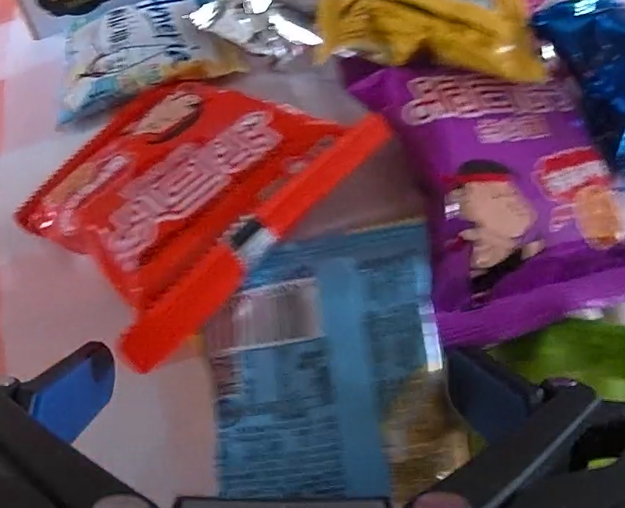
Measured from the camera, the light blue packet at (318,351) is 14 cm away.
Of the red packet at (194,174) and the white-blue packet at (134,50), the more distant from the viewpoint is the white-blue packet.
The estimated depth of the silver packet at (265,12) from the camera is 21 cm.
